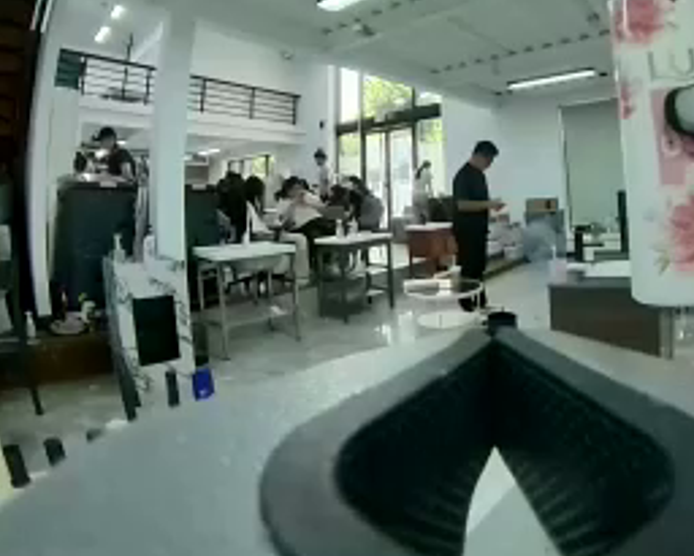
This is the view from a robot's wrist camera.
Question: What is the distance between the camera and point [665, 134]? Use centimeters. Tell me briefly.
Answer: It's 15 cm away.

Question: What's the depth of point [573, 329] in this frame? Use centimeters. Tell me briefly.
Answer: Approximately 159 cm.

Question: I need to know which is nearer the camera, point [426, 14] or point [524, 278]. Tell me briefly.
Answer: Pretty sure it's point [426, 14].

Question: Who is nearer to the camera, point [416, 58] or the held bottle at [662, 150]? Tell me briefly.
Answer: The held bottle at [662, 150] sits closer.

